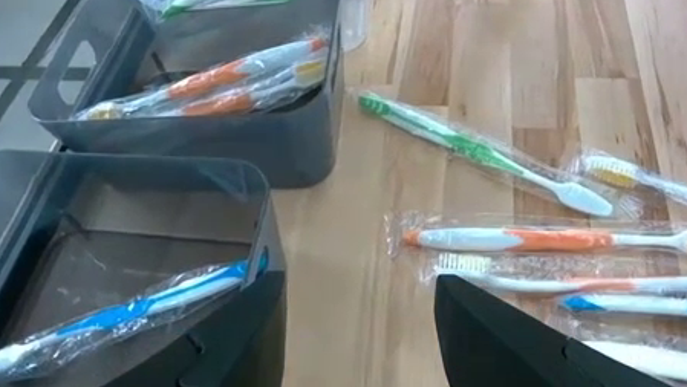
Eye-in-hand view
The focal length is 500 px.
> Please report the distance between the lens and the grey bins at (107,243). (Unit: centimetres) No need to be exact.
35 cm
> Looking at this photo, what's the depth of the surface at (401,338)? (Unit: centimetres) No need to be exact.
28 cm
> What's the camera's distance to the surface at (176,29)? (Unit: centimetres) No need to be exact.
43 cm
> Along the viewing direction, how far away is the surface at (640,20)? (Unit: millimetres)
407 mm
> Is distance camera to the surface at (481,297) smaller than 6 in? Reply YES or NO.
YES
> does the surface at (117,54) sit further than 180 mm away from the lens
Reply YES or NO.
YES
